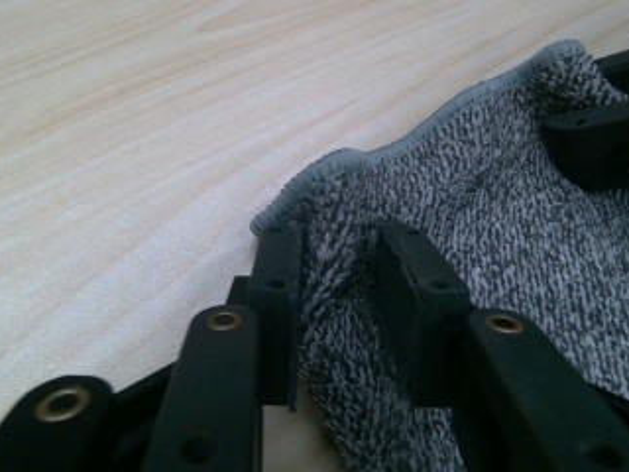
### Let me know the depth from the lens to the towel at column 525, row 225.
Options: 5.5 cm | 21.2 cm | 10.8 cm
10.8 cm

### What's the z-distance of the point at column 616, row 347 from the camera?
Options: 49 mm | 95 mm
95 mm

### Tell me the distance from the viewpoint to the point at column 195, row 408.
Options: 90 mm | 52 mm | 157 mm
52 mm

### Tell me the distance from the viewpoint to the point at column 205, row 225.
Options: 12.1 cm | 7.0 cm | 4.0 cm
12.1 cm

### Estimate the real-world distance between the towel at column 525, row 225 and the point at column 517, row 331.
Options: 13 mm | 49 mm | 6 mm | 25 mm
49 mm

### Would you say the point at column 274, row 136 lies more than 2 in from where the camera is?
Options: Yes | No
Yes

